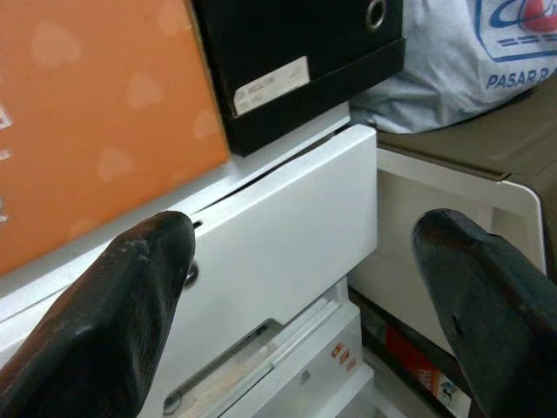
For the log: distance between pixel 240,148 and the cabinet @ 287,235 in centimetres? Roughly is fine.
Roughly 9 centimetres.
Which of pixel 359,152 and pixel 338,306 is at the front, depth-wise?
Pretty sure it's pixel 359,152.
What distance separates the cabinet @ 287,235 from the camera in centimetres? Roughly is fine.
Somewhere near 31 centimetres.
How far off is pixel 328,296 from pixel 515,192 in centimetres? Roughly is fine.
That's roughly 30 centimetres.
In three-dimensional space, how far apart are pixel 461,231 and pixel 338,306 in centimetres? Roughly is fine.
44 centimetres or so.
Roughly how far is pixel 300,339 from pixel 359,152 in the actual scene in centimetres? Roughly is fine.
It's about 27 centimetres.
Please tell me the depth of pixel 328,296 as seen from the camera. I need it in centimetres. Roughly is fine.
Depth: 49 centimetres.
